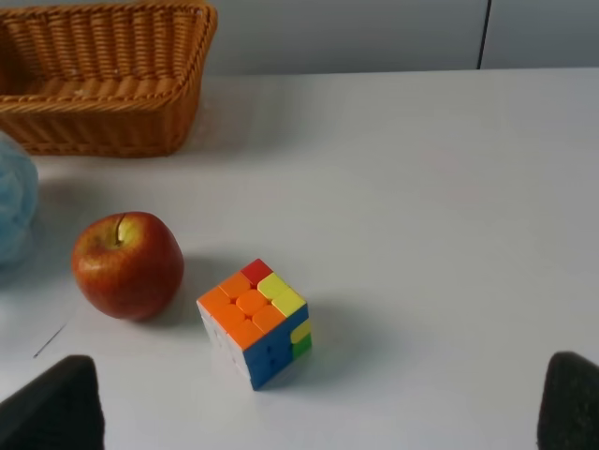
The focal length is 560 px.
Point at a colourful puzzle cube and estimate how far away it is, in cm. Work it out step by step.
Pixel: (255, 316)
Opposite edges: (226, 280), (290, 362)
Size in the image = √((290 - 226)² + (362 - 280)²) = 104 px
True size ≈ 7.5 cm
Distance = focal length · true size / size in the image = 560 · 7.5 / 104 = 40.4 cm
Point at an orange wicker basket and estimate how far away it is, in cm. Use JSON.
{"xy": [100, 80], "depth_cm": 66.9}
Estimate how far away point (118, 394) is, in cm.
40.4
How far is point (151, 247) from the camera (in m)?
0.41
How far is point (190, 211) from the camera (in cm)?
52.1
